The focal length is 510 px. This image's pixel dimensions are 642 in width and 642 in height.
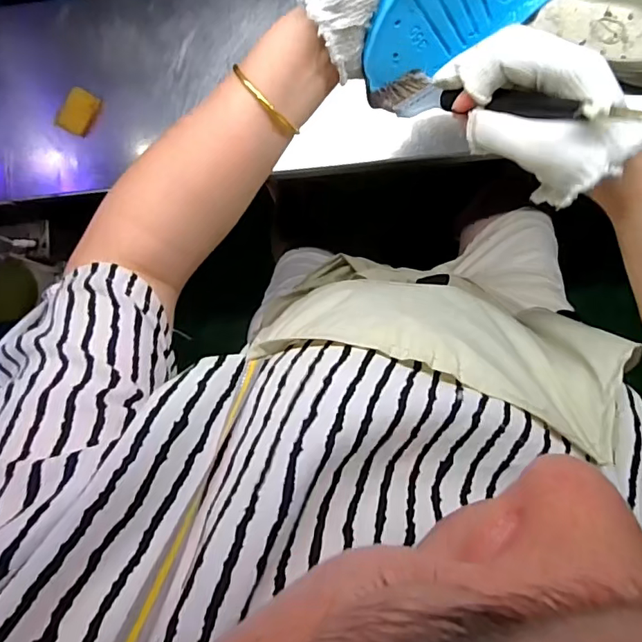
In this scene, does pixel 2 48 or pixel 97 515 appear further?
pixel 2 48

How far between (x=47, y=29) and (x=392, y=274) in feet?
1.746

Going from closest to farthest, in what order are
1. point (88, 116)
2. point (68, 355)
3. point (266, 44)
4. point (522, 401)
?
point (522, 401), point (68, 355), point (266, 44), point (88, 116)

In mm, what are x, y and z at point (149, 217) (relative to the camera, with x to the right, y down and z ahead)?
(-100, -65, 314)

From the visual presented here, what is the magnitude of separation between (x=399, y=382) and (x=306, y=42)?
21.4 centimetres

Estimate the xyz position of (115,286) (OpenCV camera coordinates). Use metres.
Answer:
(-0.113, -0.023, 0.306)

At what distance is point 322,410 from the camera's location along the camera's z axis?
22.1 centimetres

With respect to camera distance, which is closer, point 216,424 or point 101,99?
point 216,424

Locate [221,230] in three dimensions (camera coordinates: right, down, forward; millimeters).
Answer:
(-66, -65, 358)

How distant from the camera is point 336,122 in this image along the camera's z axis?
1.008 m

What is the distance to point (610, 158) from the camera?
24.0 cm

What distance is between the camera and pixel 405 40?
12.04 inches

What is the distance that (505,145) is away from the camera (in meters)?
0.273

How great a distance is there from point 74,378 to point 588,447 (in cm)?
24.2

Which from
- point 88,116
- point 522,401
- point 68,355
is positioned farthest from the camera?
point 88,116

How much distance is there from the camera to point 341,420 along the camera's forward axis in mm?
213

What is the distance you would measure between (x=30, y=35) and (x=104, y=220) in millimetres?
474

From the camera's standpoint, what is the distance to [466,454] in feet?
0.765

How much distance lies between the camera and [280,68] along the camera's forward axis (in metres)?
0.301

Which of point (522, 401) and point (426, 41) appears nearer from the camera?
point (522, 401)

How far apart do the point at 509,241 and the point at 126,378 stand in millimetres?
536

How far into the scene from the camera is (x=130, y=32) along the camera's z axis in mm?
591

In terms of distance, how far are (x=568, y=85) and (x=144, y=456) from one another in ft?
0.884
